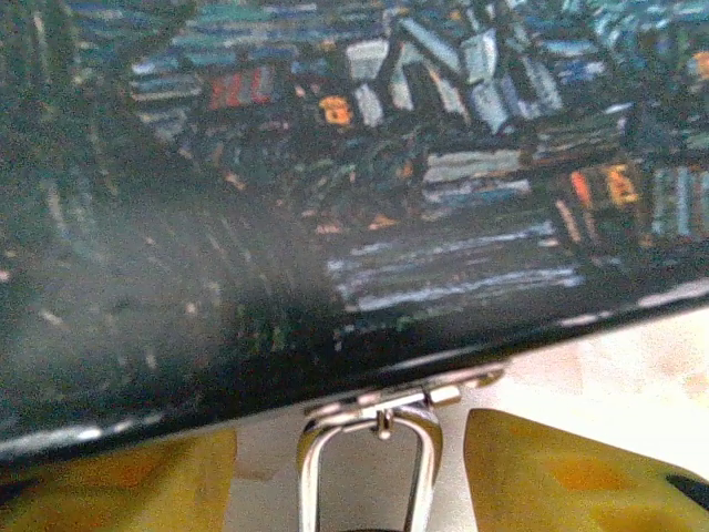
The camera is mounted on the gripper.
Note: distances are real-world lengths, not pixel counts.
<question>distance between the spot at pixel (x=240, y=458) and the spot at pixel (x=512, y=227)?</question>
<answer>97 millimetres</answer>
<question>Tell me how far into the scene the spot at pixel (x=512, y=227) sits, measured from the camera.</question>
<answer>44 millimetres</answer>
<question>Identify whichever of the spot at pixel (x=240, y=458) and the spot at pixel (x=173, y=486) lies farther from the camera.</question>
<answer>The spot at pixel (x=240, y=458)</answer>
<question>The spot at pixel (x=690, y=438) closer than the spot at pixel (x=309, y=508)?</question>
<answer>No</answer>
<question>Which is further into the scene, the spot at pixel (x=680, y=325) or the spot at pixel (x=398, y=483)?</question>
<answer>The spot at pixel (x=680, y=325)</answer>
<question>Calculate the distance from the spot at pixel (x=680, y=325) to the spot at pixel (x=398, y=483).</question>
<answer>105 millimetres</answer>
<question>Give the 3D distance separating the spot at pixel (x=173, y=486) and the spot at pixel (x=309, y=508).</question>
<answer>26 millimetres</answer>
